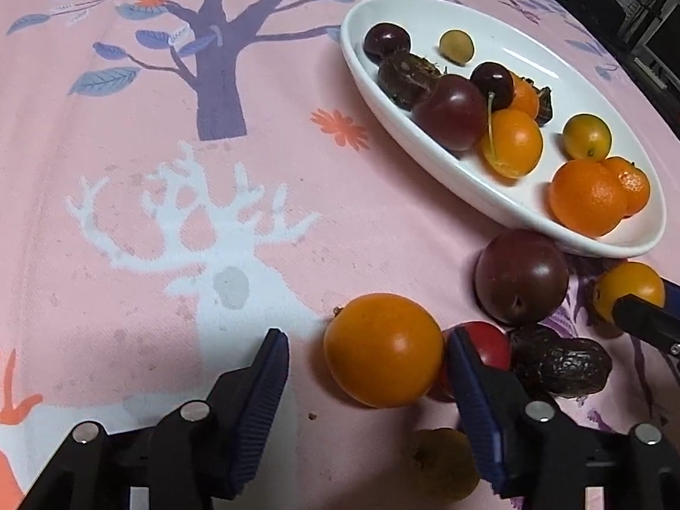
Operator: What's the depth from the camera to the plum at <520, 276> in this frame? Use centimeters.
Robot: 14.2cm
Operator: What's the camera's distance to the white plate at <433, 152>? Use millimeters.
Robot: 150mm
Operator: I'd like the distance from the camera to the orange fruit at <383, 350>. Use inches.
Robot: 4.2in
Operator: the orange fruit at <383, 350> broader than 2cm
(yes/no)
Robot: Yes
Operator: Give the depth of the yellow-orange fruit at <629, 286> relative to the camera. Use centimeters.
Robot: 15.7cm
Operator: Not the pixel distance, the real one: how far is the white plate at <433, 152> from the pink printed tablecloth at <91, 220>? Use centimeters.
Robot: 14.3cm
